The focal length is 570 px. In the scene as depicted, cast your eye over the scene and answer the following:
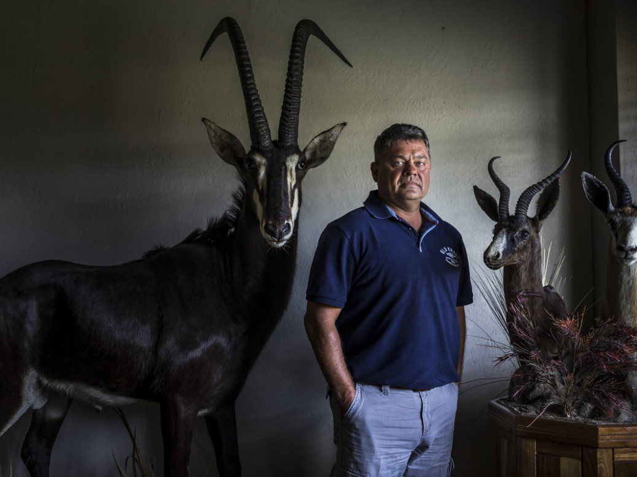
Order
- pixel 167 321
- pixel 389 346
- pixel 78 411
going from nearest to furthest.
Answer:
pixel 389 346 → pixel 167 321 → pixel 78 411

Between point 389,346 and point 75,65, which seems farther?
point 75,65

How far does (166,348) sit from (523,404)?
1507 mm

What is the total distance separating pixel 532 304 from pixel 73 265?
82.1 inches

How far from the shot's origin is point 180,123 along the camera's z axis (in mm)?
3239

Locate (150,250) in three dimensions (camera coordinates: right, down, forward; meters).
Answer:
(-0.91, 0.07, 3.11)

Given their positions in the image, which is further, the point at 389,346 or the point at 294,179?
the point at 294,179

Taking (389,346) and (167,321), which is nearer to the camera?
(389,346)

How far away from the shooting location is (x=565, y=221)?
3225 millimetres

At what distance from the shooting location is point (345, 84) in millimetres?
3277

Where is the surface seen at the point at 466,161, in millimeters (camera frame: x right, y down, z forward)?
(853, -443, 3249)

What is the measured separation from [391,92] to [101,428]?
8.17 feet

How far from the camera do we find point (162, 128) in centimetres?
323

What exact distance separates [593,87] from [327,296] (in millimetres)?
2183

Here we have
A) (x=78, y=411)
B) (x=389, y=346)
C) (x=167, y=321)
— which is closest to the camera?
(x=389, y=346)

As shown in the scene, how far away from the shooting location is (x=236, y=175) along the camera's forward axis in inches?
127

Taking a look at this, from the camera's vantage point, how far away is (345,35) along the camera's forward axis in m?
3.29

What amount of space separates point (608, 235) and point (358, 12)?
1.88 meters

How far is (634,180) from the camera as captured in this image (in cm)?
280

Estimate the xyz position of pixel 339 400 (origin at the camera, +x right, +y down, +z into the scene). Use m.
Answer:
(0.08, 0.57, 2.00)

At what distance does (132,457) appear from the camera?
297 cm

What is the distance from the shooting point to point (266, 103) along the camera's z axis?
323cm

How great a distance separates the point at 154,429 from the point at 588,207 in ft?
9.00
